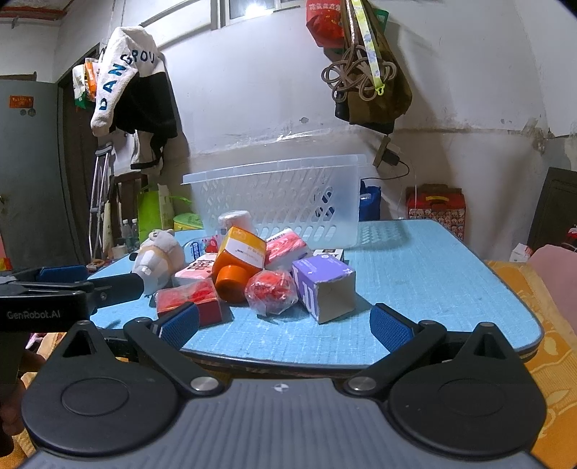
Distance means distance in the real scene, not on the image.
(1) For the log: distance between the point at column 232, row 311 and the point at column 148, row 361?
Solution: 17.7 centimetres.
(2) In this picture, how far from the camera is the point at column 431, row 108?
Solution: 89.7 centimetres.
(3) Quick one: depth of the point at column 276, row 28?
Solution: 97.0 centimetres.
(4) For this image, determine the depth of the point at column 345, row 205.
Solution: 34.6 centimetres.
